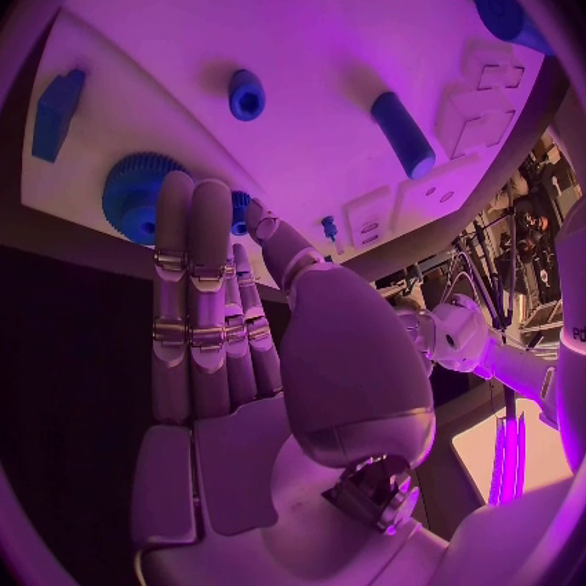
How far is the peg at (246, 93) from me, looking through this camera?
A: 157 mm
B: 85 mm
C: 46 mm
Answer:
C
Depth to the blue gear at (128, 199), please.
A: 33 mm
B: 71 mm
Answer:
B
Please tell me the depth of the cylinder at (404, 135) as seen from the camera.
A: 139 mm
B: 94 mm
C: 43 mm
D: 64 mm
Answer:
D
